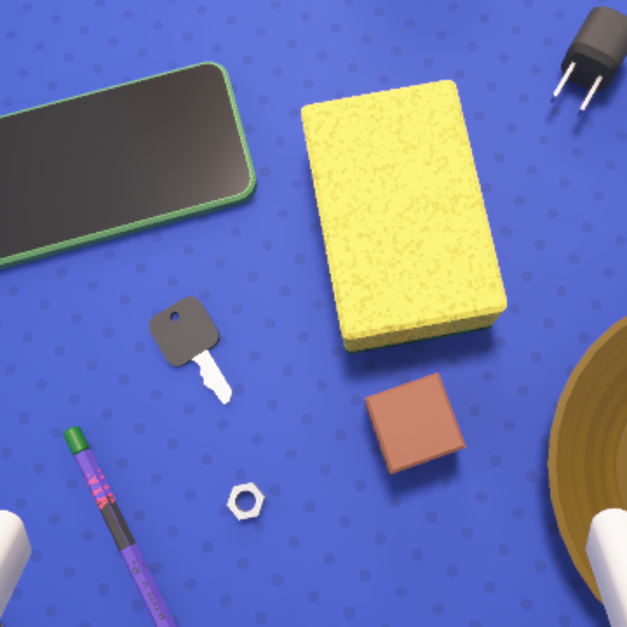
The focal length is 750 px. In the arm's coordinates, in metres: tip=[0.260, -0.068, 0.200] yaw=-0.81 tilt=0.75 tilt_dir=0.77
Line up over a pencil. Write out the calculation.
Pencil: at (119, 528)
Going straight down, the gripper lands at: (340, 504)
Error right in the image ≈ -0.086 m
Error up in the image ≈ -0.009 m
Image right, in the arm's axes = (cos(yaw), sin(yaw)) = (cos(-0.81), sin(-0.81)) = (0.689, -0.724)
Image up, in the arm's axes = (-sin(yaw), cos(yaw)) = (0.724, 0.689)
Move = error right * image right + error up * image up = -0.086 * (0.689, -0.724) + (-0.009) * (0.724, 0.689) = (-0.066, 0.056) m
New position = tip + move = (0.260, -0.068) + (-0.066, 0.056) = (0.194, -0.012) m
Distance to move = sqrt((-0.066)^2 + 0.056^2) = 0.087 m
Already lined up (within 0.02 m)? 0.087 >= 0.02, so no
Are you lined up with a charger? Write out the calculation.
Charger: at (598, 51)
Going straight down, the gripper lands at: (340, 504)
Error right in the image ≈ 0.107 m
Error up in the image ≈ 0.182 m
Image right, in the arm's axes = (cos(yaw), sin(yaw)) = (cos(-0.81), sin(-0.81)) = (0.689, -0.724)
Image up, in the arm's axes = (-sin(yaw), cos(yaw)) = (0.724, 0.689)
Move = error right * image right + error up * image up = 0.107 * (0.689, -0.724) + 0.182 * (0.724, 0.689) = (0.205, 0.048) m
New position = tip + move = (0.260, -0.068) + (0.205, 0.048) = (0.465, -0.020) m
Distance to move = sqrt(0.205^2 + 0.048^2) = 0.211 m
Lined up (within 0.02 m)? 0.211 >= 0.02, so no
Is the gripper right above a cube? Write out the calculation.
Cube: at (413, 424)
Going straight down, the gripper lands at: (340, 504)
Error right in the image ≈ 0.028 m
Error up in the image ≈ 0.030 m
Image right, in the arm's axes = (cos(yaw), sin(yaw)) = (cos(-0.81), sin(-0.81)) = (0.689, -0.724)
Image up, in the arm's axes = (-sin(yaw), cos(yaw)) = (0.724, 0.689)
Move = error right * image right + error up * image up = 0.028 * (0.689, -0.724) + 0.030 * (0.724, 0.689) = (0.041, 0.000) m
New position = tip + move = (0.260, -0.068) + (0.041, 0.000) = (0.301, -0.068) m
Distance to move = sqrt(0.041^2 + 0.000^2) = 0.041 m
Lined up (within 0.02 m)? 0.041 >= 0.02, so no
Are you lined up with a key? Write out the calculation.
Key: at (190, 342)
Going straight down, the gripper lands at: (340, 504)
Error right in the image ≈ -0.062 m
Error up in the image ≈ 0.066 m
Image right, in the arm's axes = (cos(yaw), sin(yaw)) = (cos(-0.81), sin(-0.81)) = (0.689, -0.724)
Image up, in the arm's axes = (-sin(yaw), cos(yaw)) = (0.724, 0.689)
Move = error right * image right + error up * image up = -0.062 * (0.689, -0.724) + 0.066 * (0.724, 0.689) = (0.005, 0.090) m
New position = tip + move = (0.260, -0.068) + (0.005, 0.090) = (0.265, 0.022) m
Distance to move = sqrt(0.005^2 + 0.090^2) = 0.090 m
Lined up (within 0.02 m)? 0.090 >= 0.02, so no
